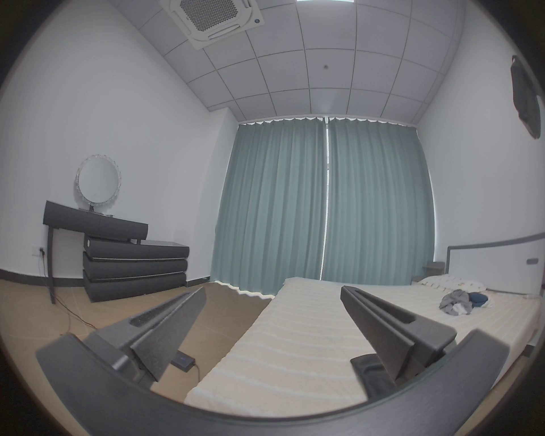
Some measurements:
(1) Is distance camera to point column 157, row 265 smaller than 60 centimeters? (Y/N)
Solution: N
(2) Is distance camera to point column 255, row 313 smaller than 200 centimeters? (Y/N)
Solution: Y
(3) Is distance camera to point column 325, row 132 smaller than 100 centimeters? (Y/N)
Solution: N
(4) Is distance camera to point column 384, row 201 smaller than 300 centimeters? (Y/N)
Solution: Y
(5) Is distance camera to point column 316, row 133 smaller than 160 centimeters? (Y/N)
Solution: N
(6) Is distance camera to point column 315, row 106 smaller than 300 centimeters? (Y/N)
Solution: Y
